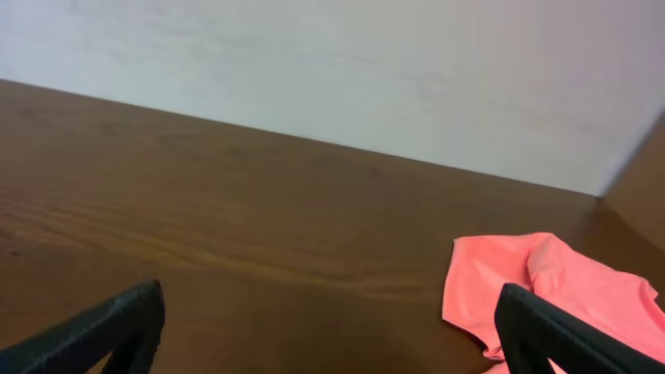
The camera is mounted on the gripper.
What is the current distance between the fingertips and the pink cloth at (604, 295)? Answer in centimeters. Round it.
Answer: 43 cm
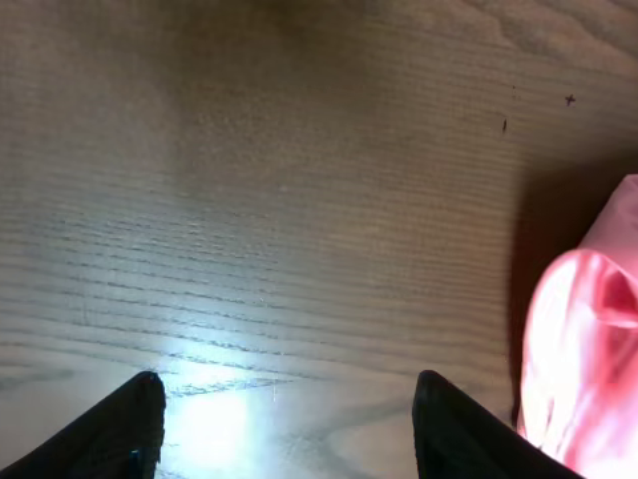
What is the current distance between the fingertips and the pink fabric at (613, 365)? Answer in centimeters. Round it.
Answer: 23 cm
